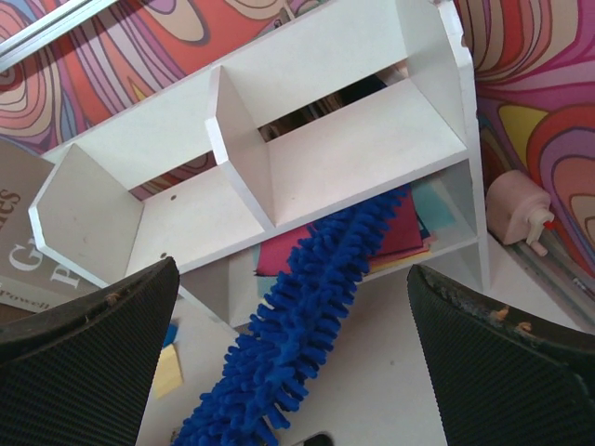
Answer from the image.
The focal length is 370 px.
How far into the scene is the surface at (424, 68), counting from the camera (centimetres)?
34.6
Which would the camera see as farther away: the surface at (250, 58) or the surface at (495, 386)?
surface at (250, 58)
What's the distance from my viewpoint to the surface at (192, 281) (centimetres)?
42.2
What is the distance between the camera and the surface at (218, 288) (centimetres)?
47.2
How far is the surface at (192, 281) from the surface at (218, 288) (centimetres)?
5.5
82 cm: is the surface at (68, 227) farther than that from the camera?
No
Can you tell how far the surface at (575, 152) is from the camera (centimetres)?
38.5
